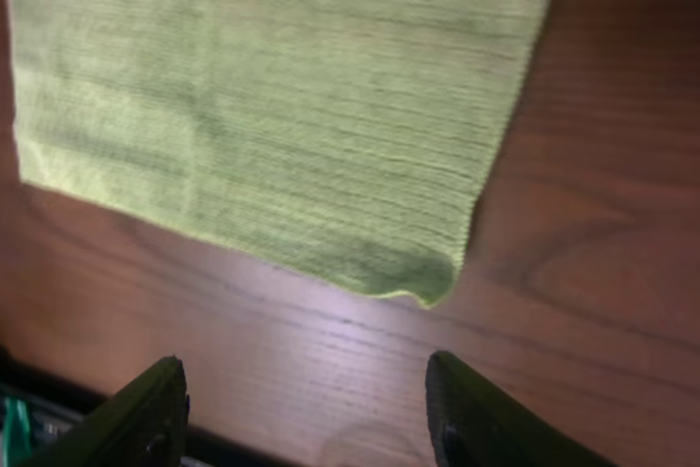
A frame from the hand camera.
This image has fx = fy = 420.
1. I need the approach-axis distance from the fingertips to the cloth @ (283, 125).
15.5 cm
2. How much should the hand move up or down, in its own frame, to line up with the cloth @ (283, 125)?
Up 3.0 cm
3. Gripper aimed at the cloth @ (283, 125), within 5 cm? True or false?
True
